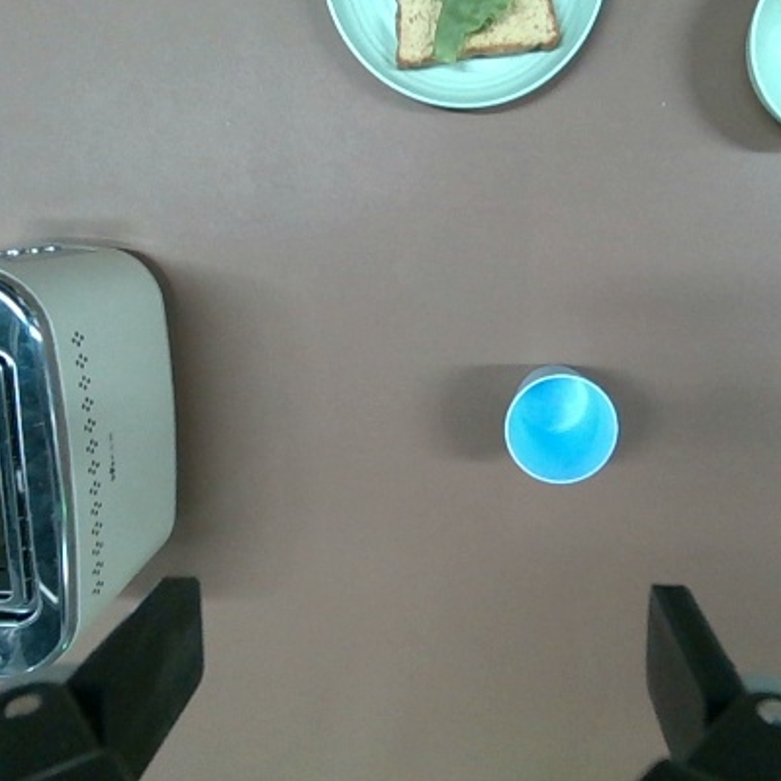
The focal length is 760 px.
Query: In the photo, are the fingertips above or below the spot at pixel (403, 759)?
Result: above
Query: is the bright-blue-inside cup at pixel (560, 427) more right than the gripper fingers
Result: yes
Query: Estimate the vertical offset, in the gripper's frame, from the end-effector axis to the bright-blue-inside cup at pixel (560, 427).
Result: 4.4 cm down
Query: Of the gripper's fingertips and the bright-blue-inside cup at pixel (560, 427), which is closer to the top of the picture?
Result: the bright-blue-inside cup at pixel (560, 427)
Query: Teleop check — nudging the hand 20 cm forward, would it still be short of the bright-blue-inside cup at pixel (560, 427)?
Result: yes
